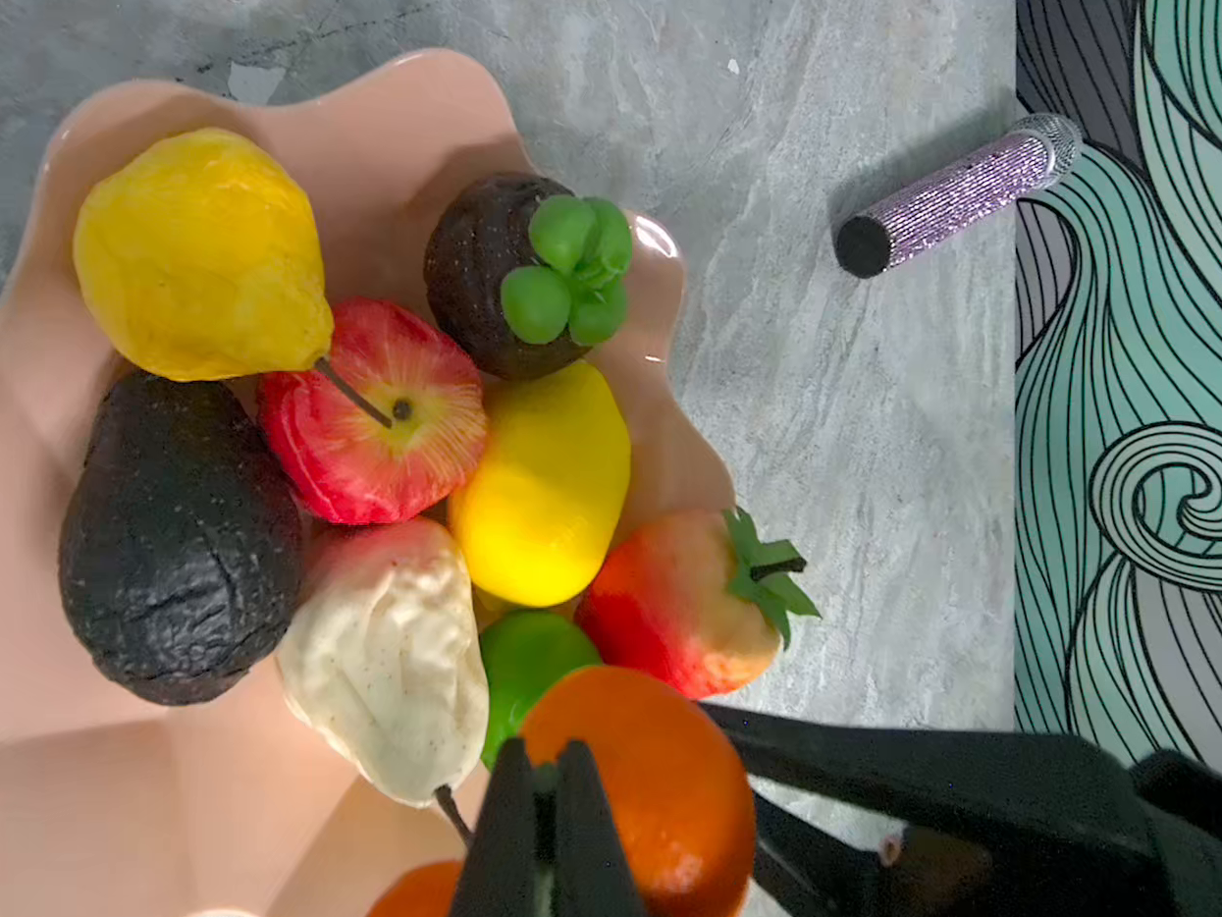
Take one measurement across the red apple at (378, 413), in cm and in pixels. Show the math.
Real span ≈ 5.9 cm
Edges: (297, 493), (453, 342)
Apparent span = √((453 − 297)² + (493 − 342)²) = 217 px
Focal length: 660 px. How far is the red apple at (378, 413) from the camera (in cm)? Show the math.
Distance from the camera = focal length × real span / apparent span = 660 × 5.9 / 217 = 17.9 cm
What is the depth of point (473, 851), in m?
0.072
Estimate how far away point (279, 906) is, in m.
0.190
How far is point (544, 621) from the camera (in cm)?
22.4
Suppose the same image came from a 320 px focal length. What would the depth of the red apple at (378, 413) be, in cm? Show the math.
Distance from the camera = focal length × real span / apparent span = 320 × 5.9 / 217 = 8.7 cm
